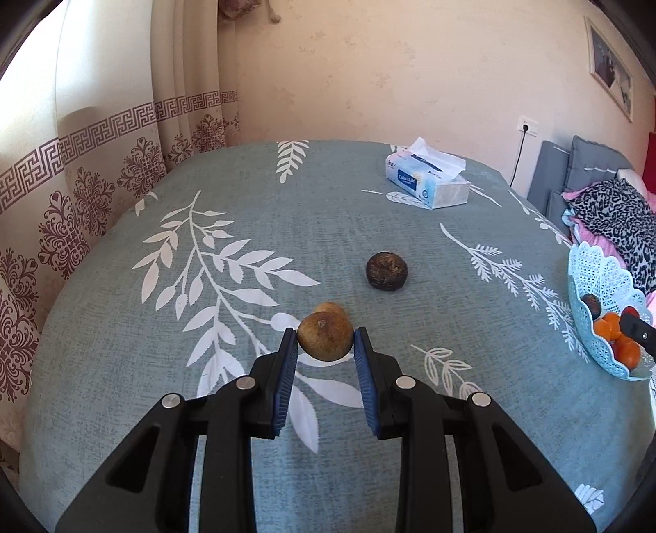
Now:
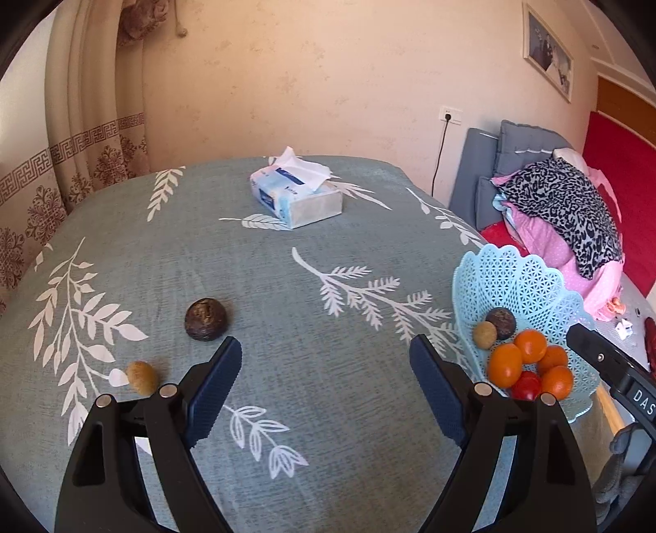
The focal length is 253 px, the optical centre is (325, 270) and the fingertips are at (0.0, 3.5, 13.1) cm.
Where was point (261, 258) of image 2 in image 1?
[417, 228]
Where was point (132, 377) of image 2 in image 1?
[332, 316]
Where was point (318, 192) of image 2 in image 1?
[456, 181]
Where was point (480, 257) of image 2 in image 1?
[579, 251]
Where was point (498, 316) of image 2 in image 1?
[591, 299]
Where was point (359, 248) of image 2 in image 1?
[489, 233]
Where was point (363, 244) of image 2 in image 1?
[491, 231]
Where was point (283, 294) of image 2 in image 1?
[445, 259]
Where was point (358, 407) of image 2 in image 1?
[514, 352]
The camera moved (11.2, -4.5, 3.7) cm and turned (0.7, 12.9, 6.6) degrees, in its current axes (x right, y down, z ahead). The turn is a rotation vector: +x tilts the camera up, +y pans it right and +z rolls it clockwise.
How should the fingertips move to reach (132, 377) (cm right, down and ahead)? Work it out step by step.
Same point in image 1: (332, 316)
Lens distortion: too large to triangulate
Depth ≈ 14.0 cm
Right of the camera ≈ -14.9 cm
Down from the camera ≈ 8.3 cm
From the fingertips = (right, down, depth) − fingertips = (-14.9, 8.3, 14.0) − (0.0, 3.5, 13.1) = (-14.9, 4.8, 0.9) cm
If I closed now, would that point be between the fingertips? no
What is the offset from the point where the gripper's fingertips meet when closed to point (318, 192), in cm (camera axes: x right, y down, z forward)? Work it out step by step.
Same point in image 1: (456, 181)
Lens distortion: too large to triangulate
Depth ≈ 33.0 cm
Right of the camera ≈ -0.9 cm
Down from the camera ≈ -10.5 cm
From the fingertips = (right, down, depth) − fingertips = (-0.9, -10.5, 33.0) − (0.0, 3.5, 13.1) = (-0.9, -14.0, 19.9) cm
If I closed now, would that point be between the fingertips? no
